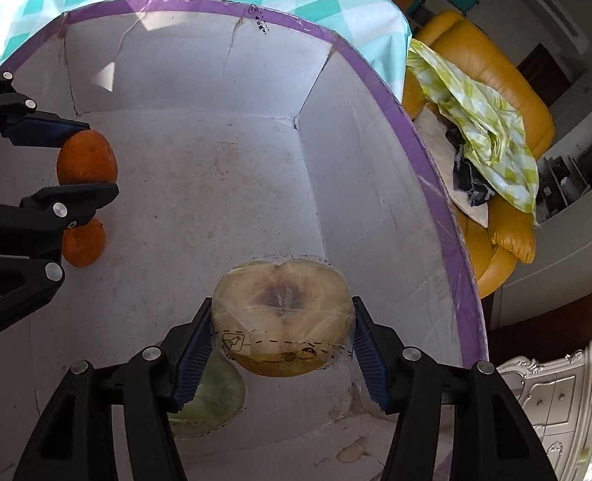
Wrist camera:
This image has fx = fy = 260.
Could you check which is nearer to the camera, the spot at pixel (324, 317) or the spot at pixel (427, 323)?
the spot at pixel (324, 317)

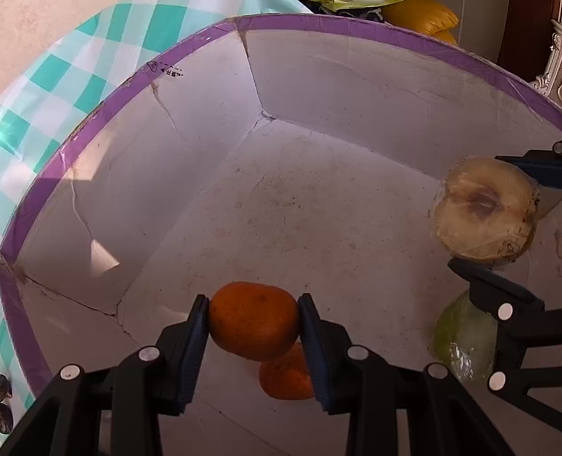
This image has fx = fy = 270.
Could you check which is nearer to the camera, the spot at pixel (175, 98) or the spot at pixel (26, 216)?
the spot at pixel (26, 216)

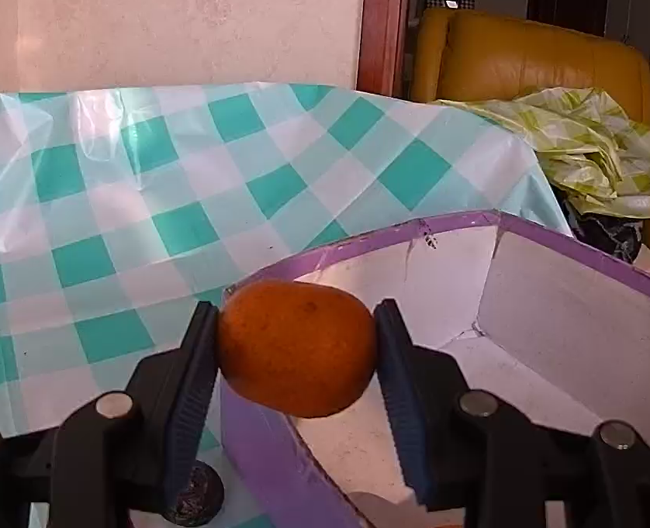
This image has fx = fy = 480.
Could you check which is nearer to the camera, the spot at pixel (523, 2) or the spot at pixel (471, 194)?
the spot at pixel (471, 194)

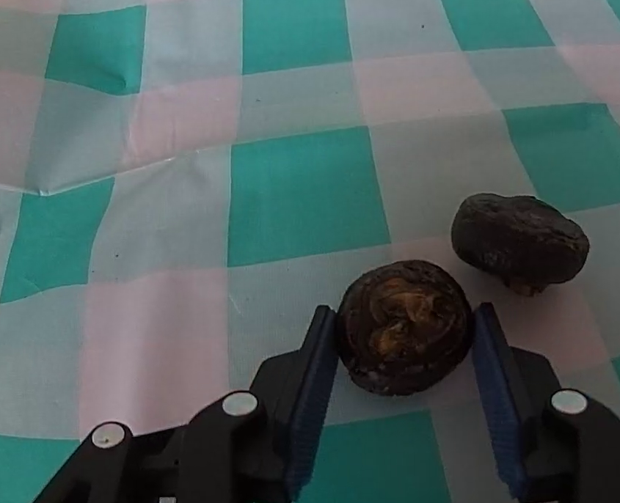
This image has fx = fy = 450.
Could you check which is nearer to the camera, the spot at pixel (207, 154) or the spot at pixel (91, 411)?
the spot at pixel (91, 411)

